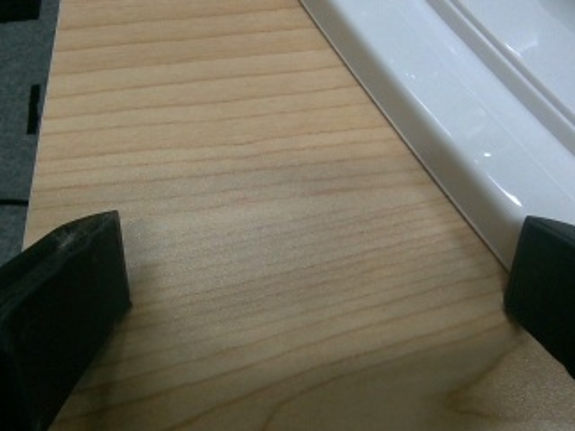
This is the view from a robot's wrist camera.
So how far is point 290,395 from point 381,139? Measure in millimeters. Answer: ~75 mm
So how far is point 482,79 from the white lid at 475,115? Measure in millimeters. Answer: ~17 mm
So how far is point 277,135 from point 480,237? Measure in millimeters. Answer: ~63 mm
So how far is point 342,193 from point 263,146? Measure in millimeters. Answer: ~27 mm
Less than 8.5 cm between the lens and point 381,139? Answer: no
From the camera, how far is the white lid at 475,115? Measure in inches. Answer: The white lid at 475,115 sits about 4.4 in away.
